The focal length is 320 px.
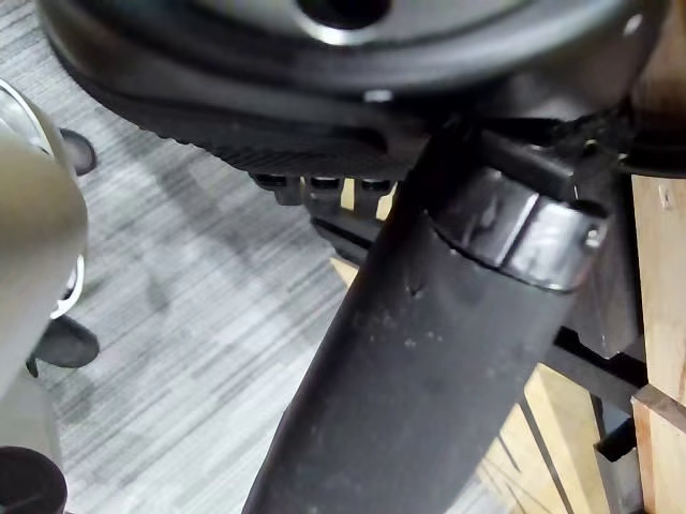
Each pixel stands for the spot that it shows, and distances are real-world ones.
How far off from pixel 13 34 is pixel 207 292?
470 millimetres

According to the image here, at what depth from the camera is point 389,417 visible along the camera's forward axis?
56 mm

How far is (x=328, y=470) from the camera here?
6.1 centimetres

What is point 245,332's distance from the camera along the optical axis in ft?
2.254

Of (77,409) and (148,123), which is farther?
(77,409)

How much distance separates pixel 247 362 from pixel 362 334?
71.7cm

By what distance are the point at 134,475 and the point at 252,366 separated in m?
0.316

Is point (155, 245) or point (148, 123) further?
point (155, 245)

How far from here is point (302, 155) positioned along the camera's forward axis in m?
0.068

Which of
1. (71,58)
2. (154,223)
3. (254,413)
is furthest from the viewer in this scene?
(254,413)

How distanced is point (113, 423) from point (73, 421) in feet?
0.207

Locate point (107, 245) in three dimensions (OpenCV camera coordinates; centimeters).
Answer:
(-42.5, -4.8, 55.0)

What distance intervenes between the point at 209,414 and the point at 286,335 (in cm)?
23.2

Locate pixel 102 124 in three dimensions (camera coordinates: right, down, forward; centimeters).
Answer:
(-40.1, -23.4, 50.5)

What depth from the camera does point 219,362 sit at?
67.9 cm

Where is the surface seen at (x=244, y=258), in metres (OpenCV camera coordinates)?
(-0.227, -0.031, 0.647)

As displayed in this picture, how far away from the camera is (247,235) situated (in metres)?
0.636

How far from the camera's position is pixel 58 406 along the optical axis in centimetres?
57.4

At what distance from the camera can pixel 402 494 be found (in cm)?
6.0

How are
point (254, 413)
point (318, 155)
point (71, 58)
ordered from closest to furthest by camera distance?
point (71, 58) → point (318, 155) → point (254, 413)

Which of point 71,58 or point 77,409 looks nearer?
point 71,58

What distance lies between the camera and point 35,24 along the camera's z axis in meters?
0.443

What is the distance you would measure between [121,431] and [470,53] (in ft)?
2.725
